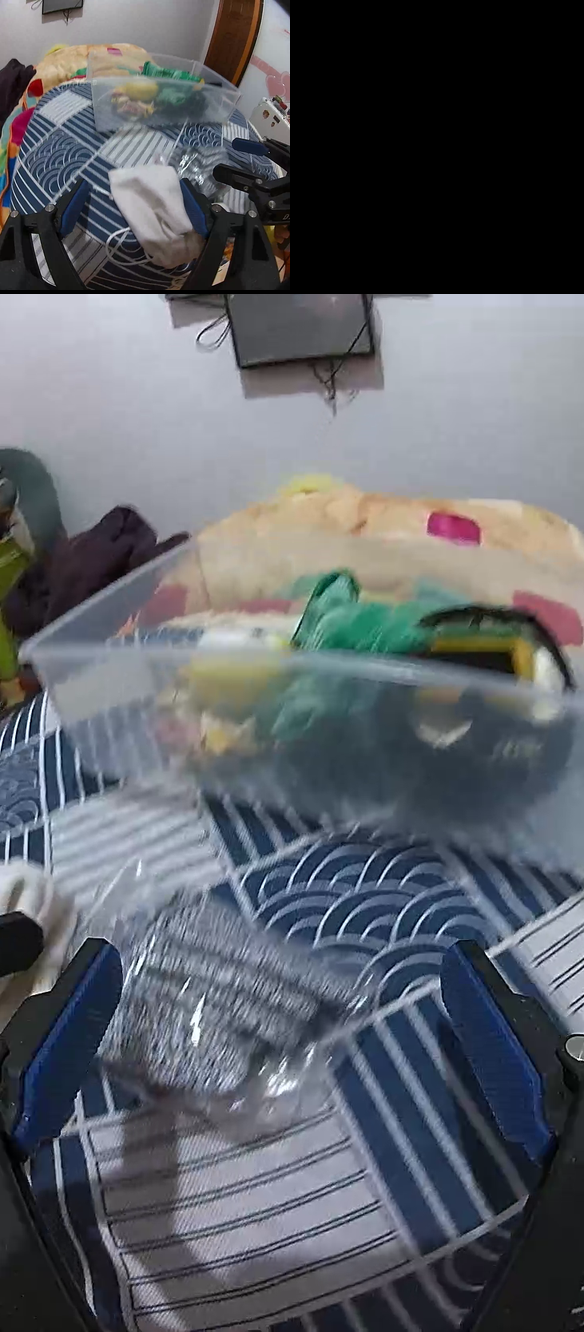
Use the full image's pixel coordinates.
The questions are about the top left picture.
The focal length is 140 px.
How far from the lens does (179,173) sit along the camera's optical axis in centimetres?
13.7

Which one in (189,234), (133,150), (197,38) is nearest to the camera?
(189,234)

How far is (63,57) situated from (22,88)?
0.256 metres

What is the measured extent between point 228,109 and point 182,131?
11.6cm

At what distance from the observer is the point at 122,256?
8.5 centimetres

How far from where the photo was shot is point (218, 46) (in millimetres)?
1463

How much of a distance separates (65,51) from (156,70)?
65.3 centimetres

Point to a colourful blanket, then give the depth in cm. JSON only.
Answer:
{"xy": [80, 58], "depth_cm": 51.9}

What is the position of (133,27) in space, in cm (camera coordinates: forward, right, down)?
(111.8, -9.2, -131.2)

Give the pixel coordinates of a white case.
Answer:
(274, 120)

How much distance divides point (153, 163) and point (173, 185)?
4.5 cm

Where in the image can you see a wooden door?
[234, 40]

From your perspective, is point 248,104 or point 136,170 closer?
point 136,170

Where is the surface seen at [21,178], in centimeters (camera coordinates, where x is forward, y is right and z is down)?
(10.5, -13.9, 3.9)

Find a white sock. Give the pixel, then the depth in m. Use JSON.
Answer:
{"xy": [156, 210], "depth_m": 0.104}

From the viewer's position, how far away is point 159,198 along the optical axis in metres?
0.105

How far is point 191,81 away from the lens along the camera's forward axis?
15.3cm

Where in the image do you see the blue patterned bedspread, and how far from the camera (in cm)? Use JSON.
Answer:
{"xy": [62, 142], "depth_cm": 14.6}

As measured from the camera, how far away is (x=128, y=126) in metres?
0.181

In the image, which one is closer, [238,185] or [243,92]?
[238,185]

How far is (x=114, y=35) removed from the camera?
110.8cm

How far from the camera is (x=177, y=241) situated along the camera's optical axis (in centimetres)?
8.6
